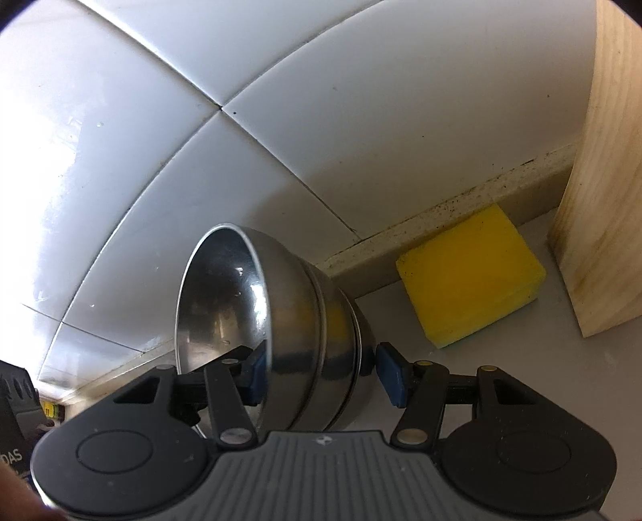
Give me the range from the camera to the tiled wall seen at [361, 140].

about 13.4 cm

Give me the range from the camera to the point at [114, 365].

about 40.2 cm

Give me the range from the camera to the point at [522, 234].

about 16.9 cm

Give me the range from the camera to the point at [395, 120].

about 12.5 cm

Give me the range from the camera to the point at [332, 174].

about 15.2 cm

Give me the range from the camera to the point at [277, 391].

about 10.1 cm

